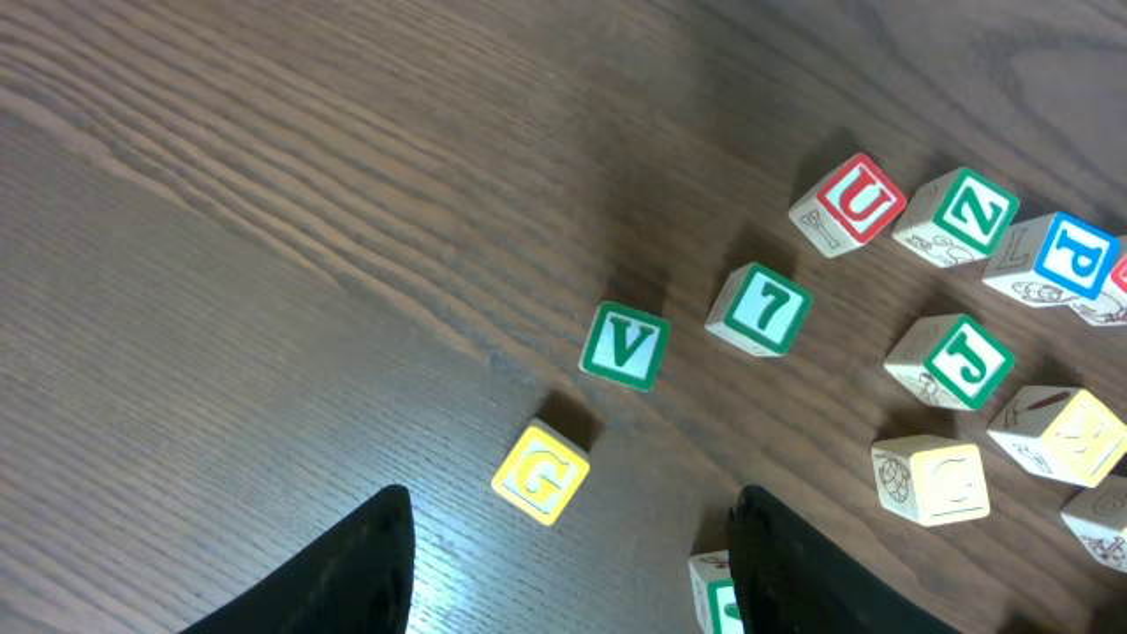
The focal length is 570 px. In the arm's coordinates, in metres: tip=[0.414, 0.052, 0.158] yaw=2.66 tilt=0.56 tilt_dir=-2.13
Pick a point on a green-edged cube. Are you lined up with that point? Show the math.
Green-edged cube: pixel (627, 337)
Spot straight below the gripper: (549, 435)
Error right in the image ≈ 0.032 m
Error up in the image ≈ 0.040 m
Image right, in the arm's axes = (cos(yaw), sin(yaw)) = (cos(2.66), sin(2.66)) = (-0.886, 0.463)
Image up, in the arm's axes = (-sin(yaw), cos(yaw)) = (-0.463, -0.886)
Move = error right * image right + error up * image up = 0.032 * (-0.886, 0.463) + 0.040 * (-0.463, -0.886) = (-0.047, -0.021) m
Goal = tip + move = (0.414, 0.052) + (-0.047, -0.021) = (0.367, 0.031) m
Length of the move = sqrt((-0.047)^2 + (-0.021)^2) = 0.051 m
Lined up (within 0.02 m)? 0.051 >= 0.02, so no
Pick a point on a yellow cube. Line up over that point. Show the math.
Yellow cube: pixel (546, 467)
Spot straight below the gripper: (549, 435)
Error right in the image ≈ -0.001 m
Error up in the image ≈ -0.012 m
Image right, in the arm's axes = (cos(yaw), sin(yaw)) = (cos(2.66), sin(2.66)) = (-0.886, 0.463)
Image up, in the arm's axes = (-sin(yaw), cos(yaw)) = (-0.463, -0.886)
Move = error right * image right + error up * image up = -0.001 * (-0.886, 0.463) + (-0.012) * (-0.463, -0.886) = (0.006, 0.010) m
Goal = tip + move = (0.414, 0.052) + (0.006, 0.010) = (0.420, 0.062) m
Length of the move = sqrt(0.006^2 + 0.010^2) = 0.012 m
Lined up before the move (within 0.02 m)? 0.012 < 0.02, so yes
